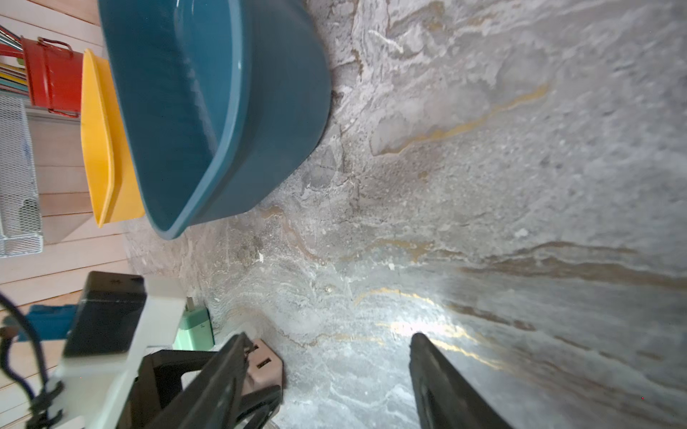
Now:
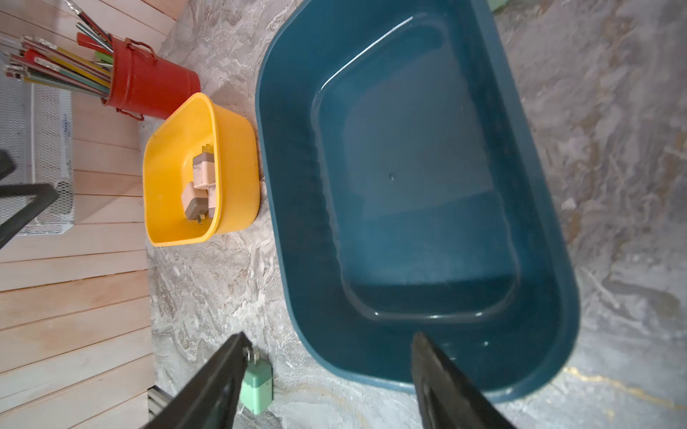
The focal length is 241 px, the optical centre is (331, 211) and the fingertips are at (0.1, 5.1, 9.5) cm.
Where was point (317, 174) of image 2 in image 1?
[183, 74]
